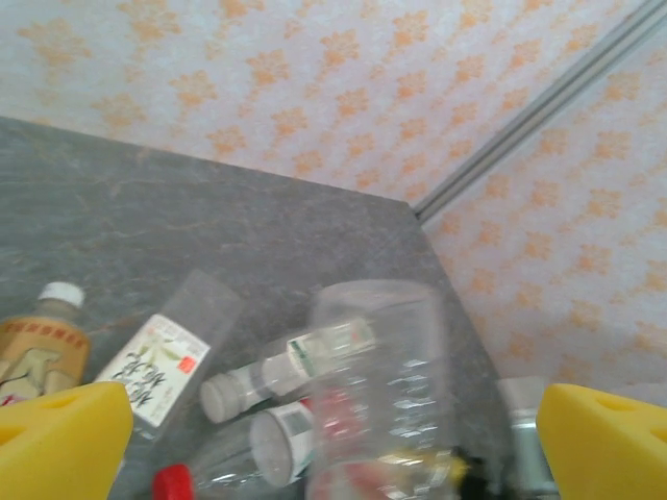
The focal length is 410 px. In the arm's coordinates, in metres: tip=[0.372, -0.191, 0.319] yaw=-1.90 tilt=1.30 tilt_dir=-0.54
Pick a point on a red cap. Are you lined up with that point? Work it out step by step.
Red cap: pixel (172, 483)
Going straight down, the gripper lands: below the image
Offset right in the image ≈ 0.044 m
Offset up in the image ≈ 0.044 m
Image right, in the arm's axes = (cos(yaw), sin(yaw)) = (cos(-1.90), sin(-1.90)) = (-0.323, -0.946)
Image up, in the arm's axes = (-sin(yaw), cos(yaw)) = (0.946, -0.323)
Move = offset right × image right + offset up × image up = 0.044 × (-0.323, -0.946) + 0.044 × (0.946, -0.323) = (0.027, -0.056) m
New position = tip + move = (0.372, -0.191) + (0.027, -0.056) = (0.399, -0.247) m
Distance to move = √(0.027² + (-0.056)²) = 0.062 m
Lined up (within 0.02 m)? 0.062 ≥ 0.02, so no
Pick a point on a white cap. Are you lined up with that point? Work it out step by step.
White cap: pixel (58, 291)
Going straight down, the gripper lands: below the image
Offset right in the image ≈ -0.083 m
Offset up in the image ≈ 0.162 m
Image right, in the arm's axes = (cos(yaw), sin(yaw)) = (cos(-1.90), sin(-1.90)) = (-0.323, -0.946)
Image up, in the arm's axes = (-sin(yaw), cos(yaw)) = (0.946, -0.323)
Move = offset right × image right + offset up × image up = -0.083 × (-0.323, -0.946) + 0.162 × (0.946, -0.323) = (0.180, 0.026) m
New position = tip + move = (0.372, -0.191) + (0.180, 0.026) = (0.552, -0.165) m
Distance to move = √(0.180² + 0.026²) = 0.182 m
Lined up (within 0.02 m)? 0.182 ≥ 0.02, so no
